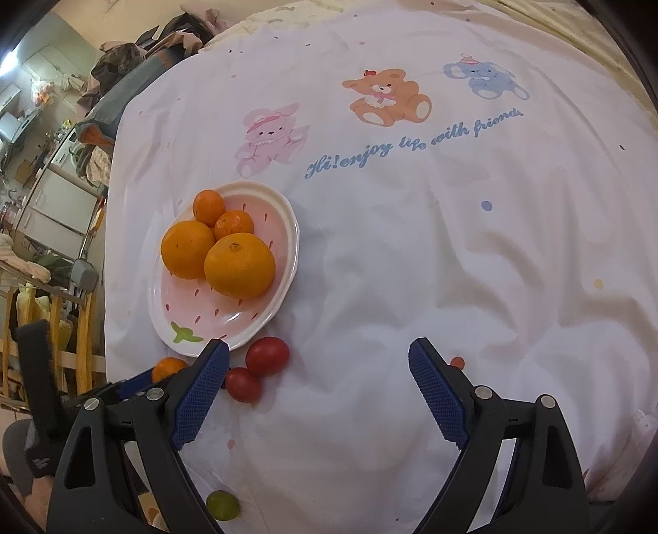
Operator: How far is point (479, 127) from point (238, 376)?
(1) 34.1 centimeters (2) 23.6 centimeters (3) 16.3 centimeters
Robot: (1)
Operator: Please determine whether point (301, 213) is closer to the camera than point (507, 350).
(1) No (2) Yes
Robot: (1)
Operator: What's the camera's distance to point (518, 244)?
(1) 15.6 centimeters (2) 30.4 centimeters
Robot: (1)
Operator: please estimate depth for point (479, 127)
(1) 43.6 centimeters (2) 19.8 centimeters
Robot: (2)
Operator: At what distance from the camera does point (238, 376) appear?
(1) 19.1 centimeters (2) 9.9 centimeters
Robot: (1)
